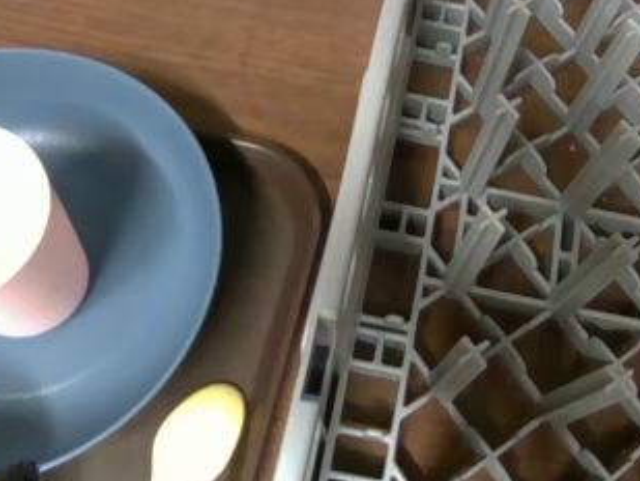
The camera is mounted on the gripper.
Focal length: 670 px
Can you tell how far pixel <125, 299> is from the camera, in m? 0.330 meters
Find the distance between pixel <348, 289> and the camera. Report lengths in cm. 25.4 centimeters
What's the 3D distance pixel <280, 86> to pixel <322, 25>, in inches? 1.9 inches
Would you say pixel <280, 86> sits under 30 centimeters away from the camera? no
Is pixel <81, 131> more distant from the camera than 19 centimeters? yes
